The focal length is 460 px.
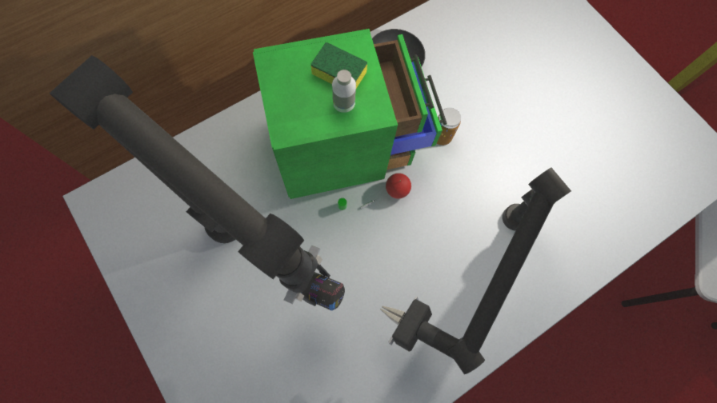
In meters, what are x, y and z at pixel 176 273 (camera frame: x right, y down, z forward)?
(-0.506, 0.199, 1.271)

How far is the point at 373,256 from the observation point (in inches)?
51.40

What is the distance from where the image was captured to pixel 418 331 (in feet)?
3.461

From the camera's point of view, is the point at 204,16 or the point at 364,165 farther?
the point at 204,16

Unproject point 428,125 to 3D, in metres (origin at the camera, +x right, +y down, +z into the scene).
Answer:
(0.190, -0.205, 1.240)

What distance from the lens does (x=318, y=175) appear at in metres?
1.230

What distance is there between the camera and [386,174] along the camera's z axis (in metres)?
1.387

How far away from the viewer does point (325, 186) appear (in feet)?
4.337

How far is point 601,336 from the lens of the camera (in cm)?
189.4

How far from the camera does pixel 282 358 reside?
3.969ft

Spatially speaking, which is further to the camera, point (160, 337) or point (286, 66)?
point (160, 337)

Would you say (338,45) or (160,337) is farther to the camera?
(160,337)

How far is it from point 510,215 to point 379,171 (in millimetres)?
401

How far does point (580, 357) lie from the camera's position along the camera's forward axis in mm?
1865

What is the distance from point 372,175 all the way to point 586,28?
954 mm

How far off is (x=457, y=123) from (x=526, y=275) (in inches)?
18.79

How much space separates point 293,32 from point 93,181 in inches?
33.67
